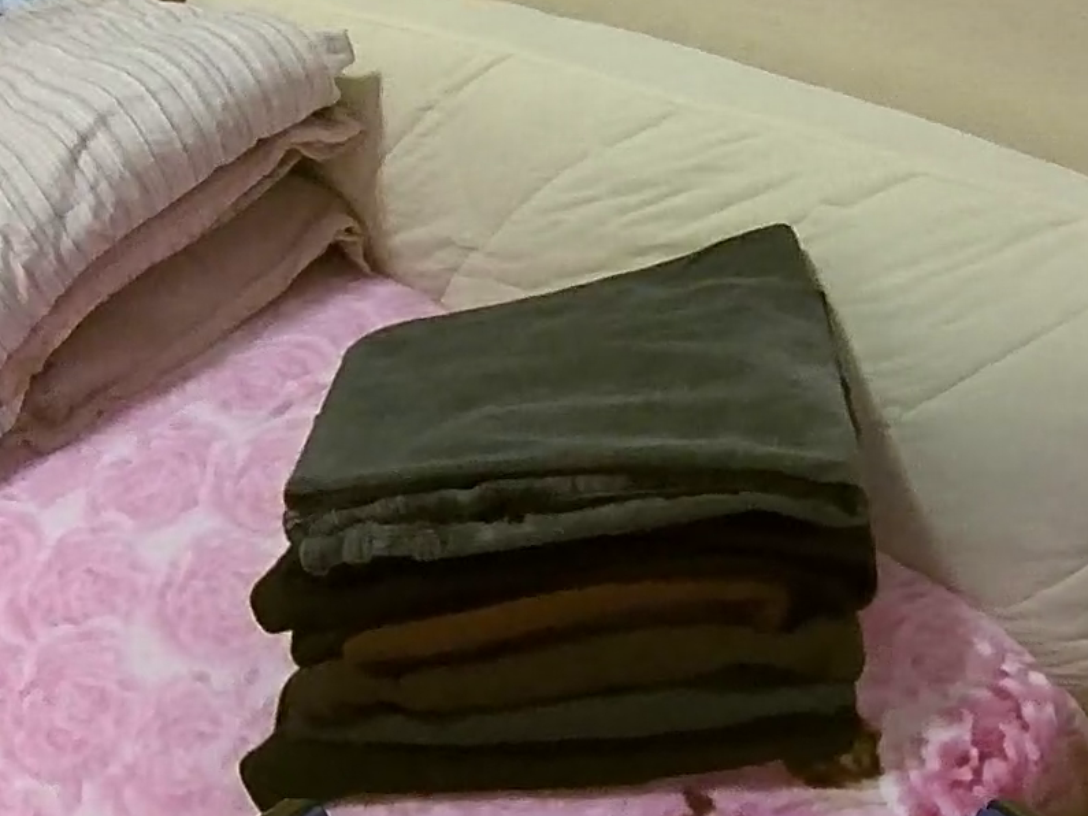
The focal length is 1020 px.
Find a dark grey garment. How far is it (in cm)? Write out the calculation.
Pixel: (693, 371)
Edge pixels: (328, 395), (840, 359)
Span in pixels = √((840 − 328)² + (395 − 359)²) = 513 px
Real span ≈ 29.6 cm
Depth = focal length × real span / span in pixels = 1020 × 29.6 / 513 = 58.9 cm
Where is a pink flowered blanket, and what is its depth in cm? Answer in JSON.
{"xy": [47, 626], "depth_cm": 66.0}
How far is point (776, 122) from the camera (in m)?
0.676
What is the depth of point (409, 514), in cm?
50.0
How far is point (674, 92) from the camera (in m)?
0.724
